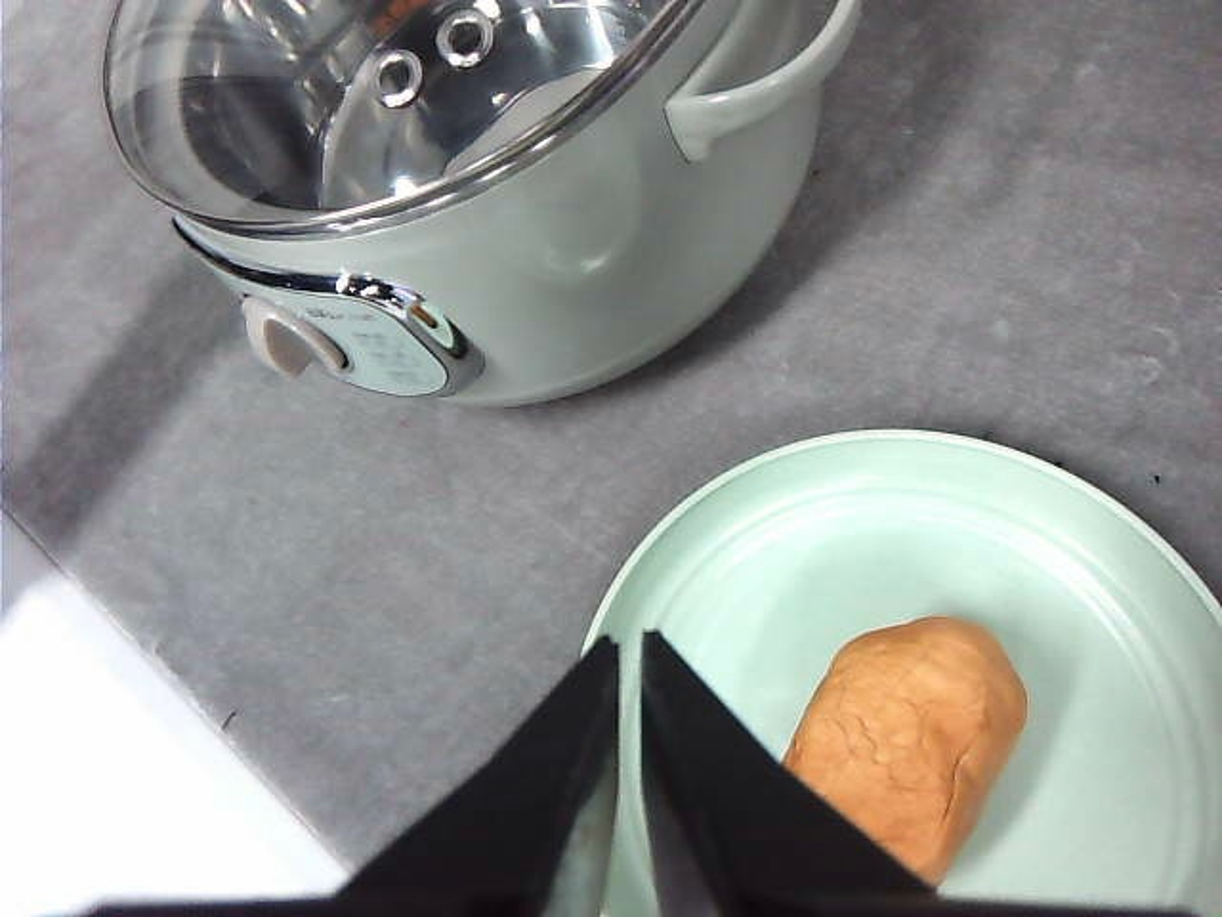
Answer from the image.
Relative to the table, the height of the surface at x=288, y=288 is 111 mm.
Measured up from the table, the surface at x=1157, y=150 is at 0 mm.
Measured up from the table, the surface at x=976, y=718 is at 55 mm.
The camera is 301 mm above the table.
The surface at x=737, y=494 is 21 mm above the table.
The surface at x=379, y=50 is 54 mm above the table.
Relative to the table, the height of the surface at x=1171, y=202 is 0 mm.
